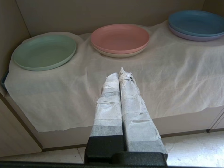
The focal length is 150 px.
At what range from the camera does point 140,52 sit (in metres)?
0.448

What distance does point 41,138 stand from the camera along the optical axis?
1.987 ft

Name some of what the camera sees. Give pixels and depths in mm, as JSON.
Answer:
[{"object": "mint-green plate", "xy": [45, 51], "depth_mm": 494}, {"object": "pink plate", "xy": [120, 38], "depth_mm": 520}, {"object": "blue plate", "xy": [199, 22], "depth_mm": 557}]

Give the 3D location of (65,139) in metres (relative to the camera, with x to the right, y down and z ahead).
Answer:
(-0.202, 0.238, 0.633)

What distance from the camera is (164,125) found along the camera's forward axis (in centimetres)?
65.2

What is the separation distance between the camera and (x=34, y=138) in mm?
588

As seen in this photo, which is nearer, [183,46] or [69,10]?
[183,46]

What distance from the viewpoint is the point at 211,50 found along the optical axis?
1.508 feet

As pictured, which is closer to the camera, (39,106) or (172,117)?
(39,106)

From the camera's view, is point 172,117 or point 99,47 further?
point 172,117

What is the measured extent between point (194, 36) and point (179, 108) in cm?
24.5

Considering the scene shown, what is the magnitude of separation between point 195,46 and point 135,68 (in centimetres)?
20.6

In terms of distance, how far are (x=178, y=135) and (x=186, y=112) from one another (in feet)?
0.829

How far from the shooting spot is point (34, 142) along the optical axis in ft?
1.988

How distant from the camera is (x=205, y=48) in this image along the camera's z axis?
0.461m

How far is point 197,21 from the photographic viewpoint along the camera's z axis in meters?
0.562

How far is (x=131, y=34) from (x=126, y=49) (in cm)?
10.2

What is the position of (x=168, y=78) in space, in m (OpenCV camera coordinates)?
(0.169, -0.016, 0.456)
